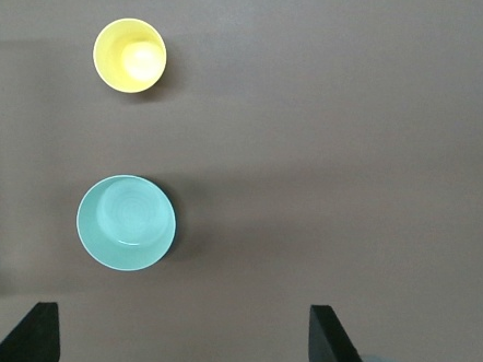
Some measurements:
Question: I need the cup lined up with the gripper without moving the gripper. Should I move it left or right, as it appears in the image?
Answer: Right.

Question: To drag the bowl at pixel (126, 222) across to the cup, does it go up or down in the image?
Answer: Up.

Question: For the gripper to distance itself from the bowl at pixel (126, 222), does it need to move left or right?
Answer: Right.

